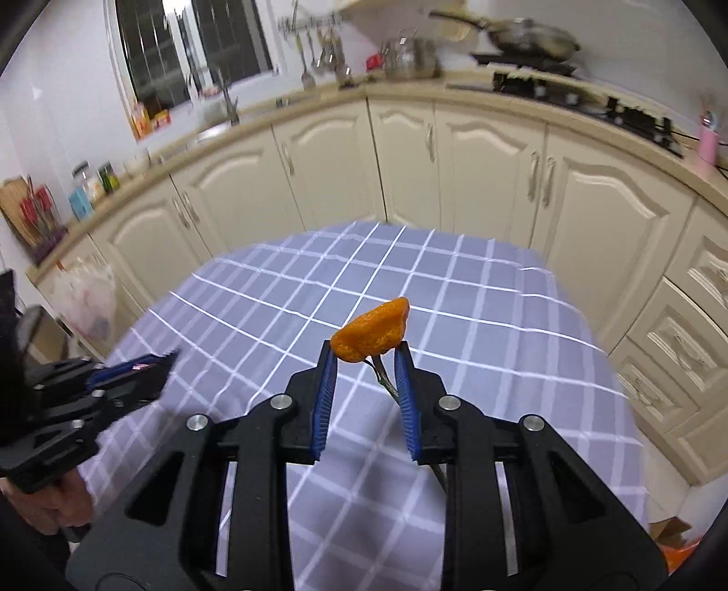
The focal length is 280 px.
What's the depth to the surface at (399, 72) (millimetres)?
Around 1140 millimetres.
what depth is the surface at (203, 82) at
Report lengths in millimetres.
1081 millimetres.
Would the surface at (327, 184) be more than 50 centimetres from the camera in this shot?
yes
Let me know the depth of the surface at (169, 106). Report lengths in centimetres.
It's roughly 107.6 centimetres from the lens.
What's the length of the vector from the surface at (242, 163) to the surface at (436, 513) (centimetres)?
Just about 113.5 centimetres.
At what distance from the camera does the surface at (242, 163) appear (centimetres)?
Somewhere near 93.8 centimetres.
